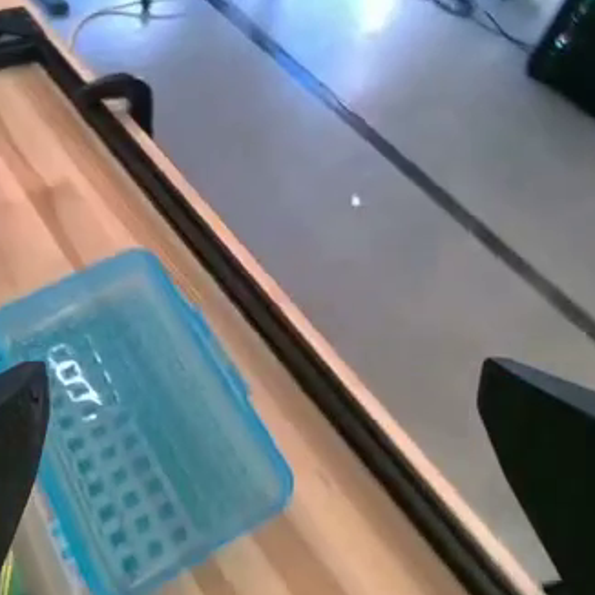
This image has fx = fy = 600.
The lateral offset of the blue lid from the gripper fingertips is 46mm to the left.
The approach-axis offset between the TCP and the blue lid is 230mm.
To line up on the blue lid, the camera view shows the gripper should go down.
